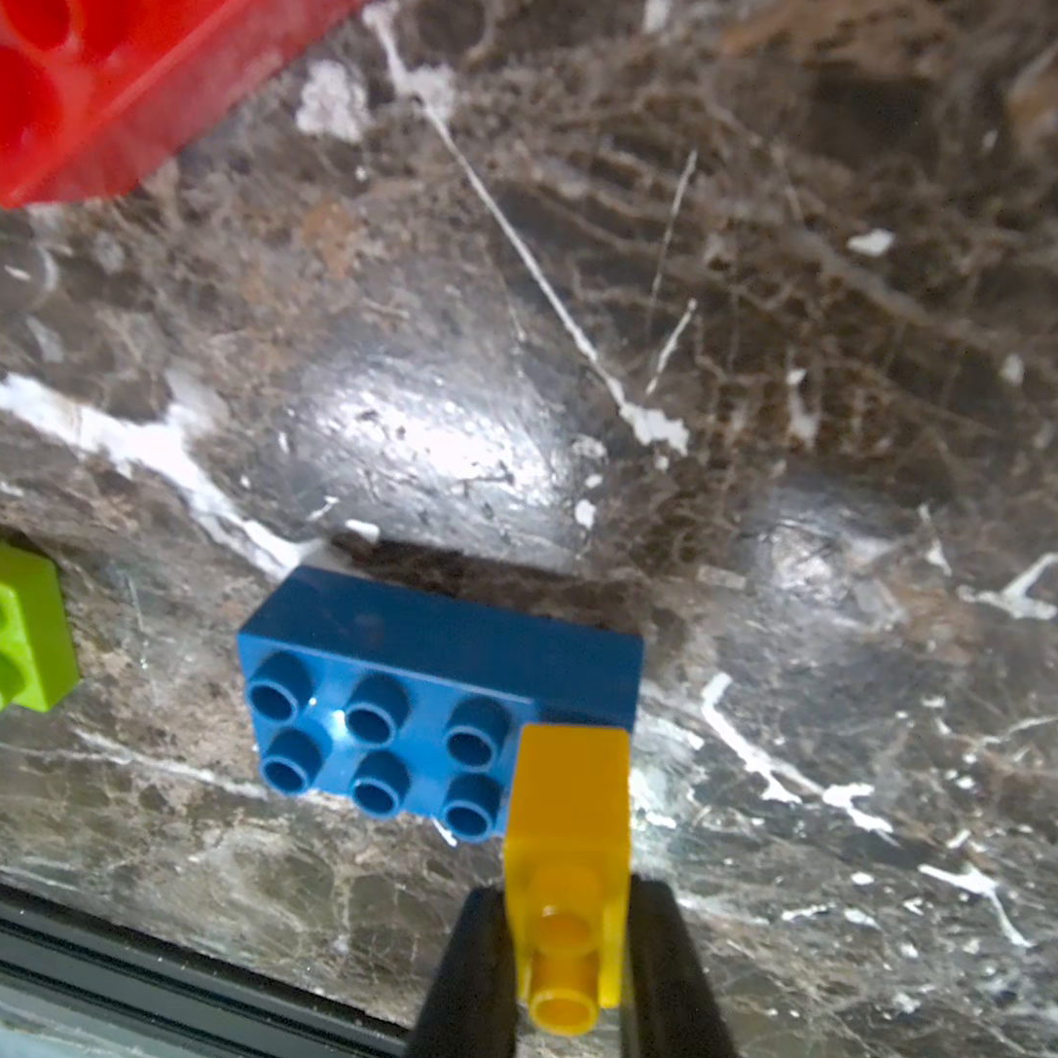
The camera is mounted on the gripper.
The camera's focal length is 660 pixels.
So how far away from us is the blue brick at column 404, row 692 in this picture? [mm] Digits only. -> 102
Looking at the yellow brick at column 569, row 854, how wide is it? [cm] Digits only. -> 1.6
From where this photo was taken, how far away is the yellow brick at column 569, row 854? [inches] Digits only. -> 3.2
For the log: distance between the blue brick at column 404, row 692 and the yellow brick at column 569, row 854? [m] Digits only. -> 0.037
